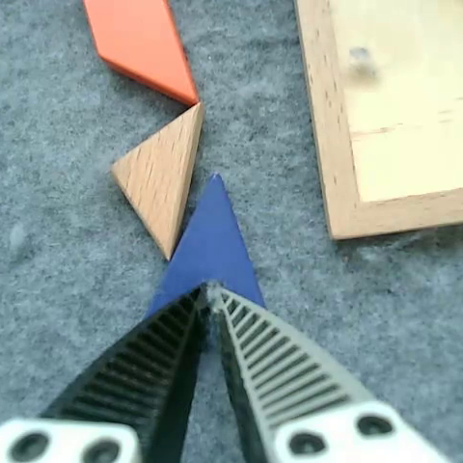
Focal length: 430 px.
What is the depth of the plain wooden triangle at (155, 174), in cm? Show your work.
Physical span ≈ 2.4 cm
Edge pixels: (112, 165), (189, 182)
Span in the image = √((189 − 112)² + (182 − 165)²) = 79 px
Distance = focal length × physical span / span in the image = 430 × 2.4 / 79 = 13.1 cm
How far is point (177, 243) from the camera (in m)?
0.135
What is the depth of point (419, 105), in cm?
12.9
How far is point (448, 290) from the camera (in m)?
0.127
